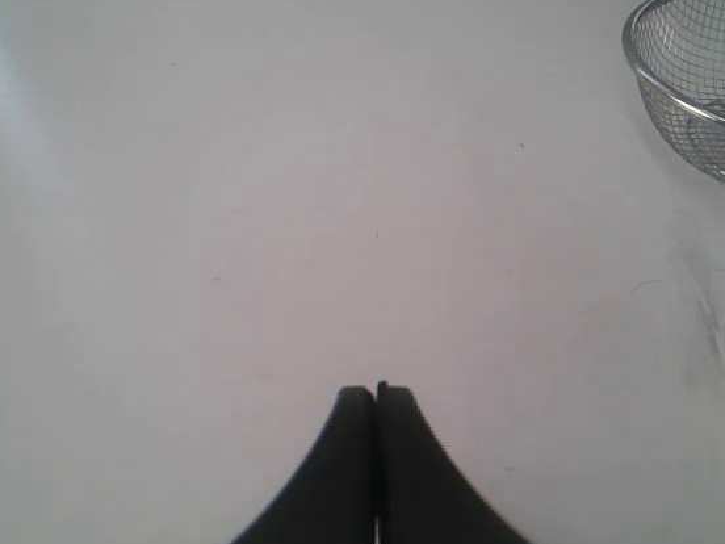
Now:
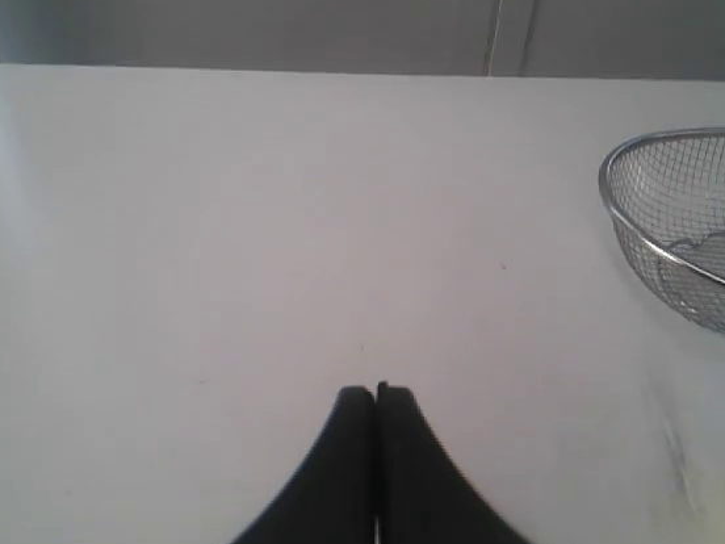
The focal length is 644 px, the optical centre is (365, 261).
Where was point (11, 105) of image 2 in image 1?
[2, 23]
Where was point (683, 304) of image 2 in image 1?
[716, 167]
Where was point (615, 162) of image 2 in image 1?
[640, 20]
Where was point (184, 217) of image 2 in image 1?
[189, 123]
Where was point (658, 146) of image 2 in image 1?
[687, 0]
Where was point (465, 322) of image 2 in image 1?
[486, 205]
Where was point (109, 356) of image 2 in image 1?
[128, 265]
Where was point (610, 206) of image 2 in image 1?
[635, 67]
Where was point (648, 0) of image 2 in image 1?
out of view
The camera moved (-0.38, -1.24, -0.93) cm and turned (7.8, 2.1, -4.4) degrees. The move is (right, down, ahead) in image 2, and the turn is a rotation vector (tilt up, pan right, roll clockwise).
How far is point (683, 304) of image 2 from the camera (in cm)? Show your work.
Match in image 1: (716, 167)
Lens distortion: small
With the camera's turn undone = (716, 167) rotated by (-7.8, -2.1, 4.4) degrees = (686, 282)
Disparity in y = 282 - 304 = -22 px
Pixels from centre = 282 - 261 = 21 px
Depth = (focal length · move down - pixels from centre · move ahead) / disparity = (644 · (-1.24) - 21 · (-0.93)) / (-22) = (-798.56 - (-19.53)) / (-22) = -779.03 / (-22) = 35.4 cm
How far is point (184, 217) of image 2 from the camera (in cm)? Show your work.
Match in image 1: (189, 123)
Lens distortion: small
With the camera's turn undone = (189, 123) rotated by (-7.8, -2.1, 4.4) degrees = (175, 198)
Disparity in y = 198 - 217 = -19 px
Pixels from centre = 198 - 261 = -63 px
Depth = (focal length · move down - pixels from centre · move ahead) / disparity = (644 · (-1.24) - (-63) · (-0.93)) / (-19) = (-798.56 - 58.59) / (-19) = -857.15 / (-19) = 45.1 cm
